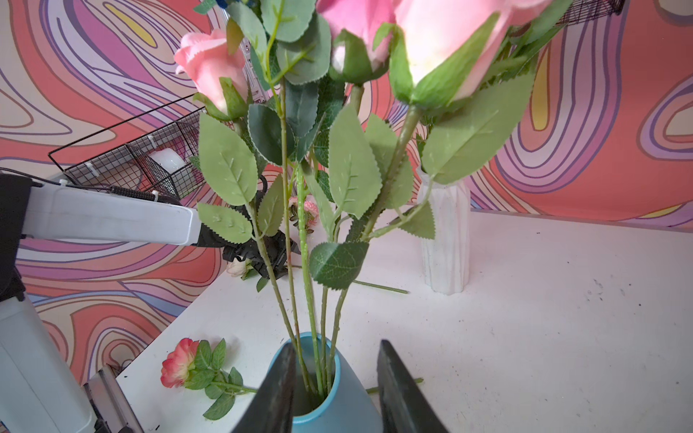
If a photographer sorted just the blue vase at [347, 414] and the white vase at [446, 251] into near and far layers, would the white vase at [446, 251] go in the foreground or the background?
A) the foreground B) the background
B)
If pixels are streamed from the bottom row upward, does the white vase at [446, 251] arrive before the blue vase at [347, 414]?
A) no B) yes
A)
Which direction in the camera image, right or left, would you advise sending the gripper so it ends up nearer the white vase at [446, 251]?
A) right B) left
A)
